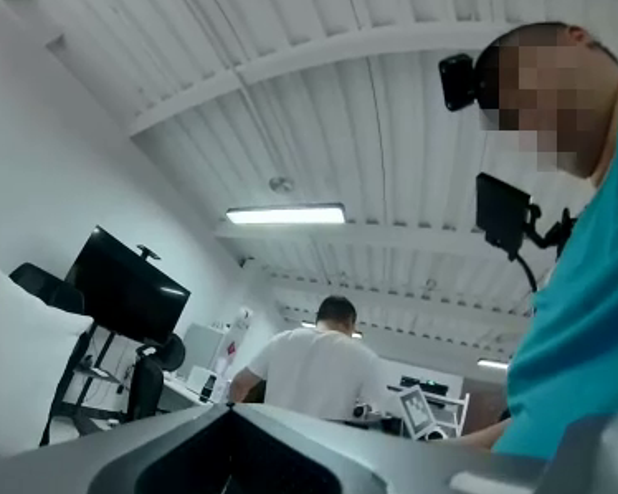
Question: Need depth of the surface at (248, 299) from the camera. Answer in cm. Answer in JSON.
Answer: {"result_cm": 376.1}

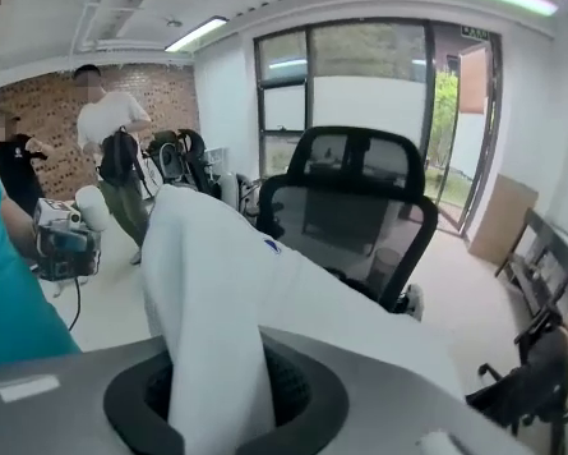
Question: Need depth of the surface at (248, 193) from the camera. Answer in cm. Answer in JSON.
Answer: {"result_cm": 123.5}

